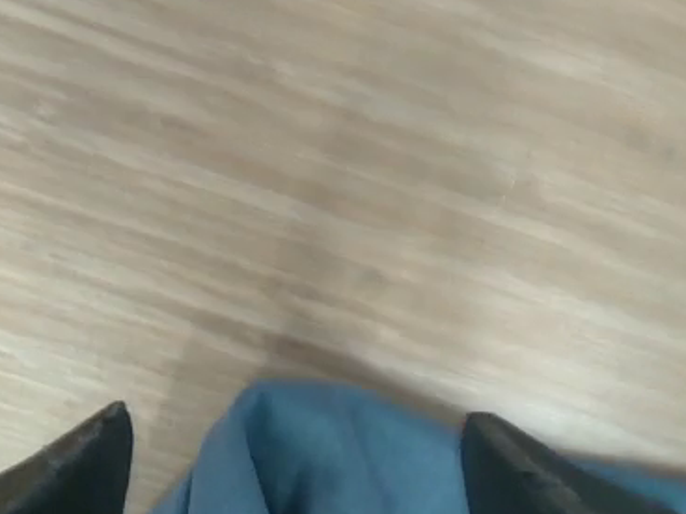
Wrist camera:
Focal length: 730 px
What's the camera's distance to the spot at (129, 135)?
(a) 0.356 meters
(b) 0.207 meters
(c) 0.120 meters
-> b
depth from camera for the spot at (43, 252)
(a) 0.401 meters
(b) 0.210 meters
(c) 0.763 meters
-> b
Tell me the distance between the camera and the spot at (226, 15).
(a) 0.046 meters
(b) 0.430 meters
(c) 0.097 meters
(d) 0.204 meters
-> d
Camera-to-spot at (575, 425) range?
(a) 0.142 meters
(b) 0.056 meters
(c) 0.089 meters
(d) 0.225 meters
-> d
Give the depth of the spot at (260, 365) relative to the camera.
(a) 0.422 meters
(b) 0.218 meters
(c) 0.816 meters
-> b
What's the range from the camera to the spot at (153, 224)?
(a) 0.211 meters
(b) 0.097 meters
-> a
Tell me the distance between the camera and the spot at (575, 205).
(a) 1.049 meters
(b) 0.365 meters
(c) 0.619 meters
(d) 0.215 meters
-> d
